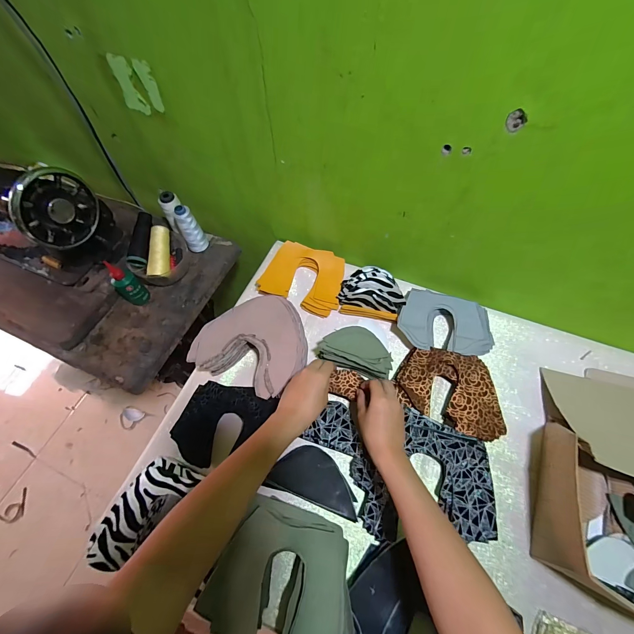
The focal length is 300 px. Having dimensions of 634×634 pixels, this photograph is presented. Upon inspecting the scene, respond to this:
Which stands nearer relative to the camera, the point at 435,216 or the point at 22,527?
the point at 435,216

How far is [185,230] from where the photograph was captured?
641mm

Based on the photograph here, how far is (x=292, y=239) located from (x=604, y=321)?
2.017ft

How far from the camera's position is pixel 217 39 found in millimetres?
391

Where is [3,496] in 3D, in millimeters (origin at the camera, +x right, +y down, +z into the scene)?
(-1150, 659, 1092)

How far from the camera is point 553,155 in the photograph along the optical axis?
36.1 centimetres

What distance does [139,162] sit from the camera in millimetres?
673

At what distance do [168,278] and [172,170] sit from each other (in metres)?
0.24

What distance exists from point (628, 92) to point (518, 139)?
90mm

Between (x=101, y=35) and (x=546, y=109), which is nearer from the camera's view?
(x=546, y=109)

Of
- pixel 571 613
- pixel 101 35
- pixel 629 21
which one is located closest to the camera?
pixel 629 21

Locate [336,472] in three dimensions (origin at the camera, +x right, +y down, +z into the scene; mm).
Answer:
(30, 238, 457)

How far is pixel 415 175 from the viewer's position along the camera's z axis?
44.4 centimetres

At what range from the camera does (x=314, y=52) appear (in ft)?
1.20

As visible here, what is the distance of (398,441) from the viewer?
41.2cm

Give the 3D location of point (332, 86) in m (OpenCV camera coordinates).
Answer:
(0.020, -0.302, 0.390)

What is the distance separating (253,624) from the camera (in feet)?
1.16

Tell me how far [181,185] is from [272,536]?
2.316ft

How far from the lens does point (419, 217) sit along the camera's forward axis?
500 millimetres

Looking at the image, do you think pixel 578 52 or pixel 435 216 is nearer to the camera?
pixel 578 52

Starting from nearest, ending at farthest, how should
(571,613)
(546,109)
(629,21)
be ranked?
(629,21), (546,109), (571,613)

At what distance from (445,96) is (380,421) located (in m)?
0.42

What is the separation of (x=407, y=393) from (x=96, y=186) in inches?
39.16
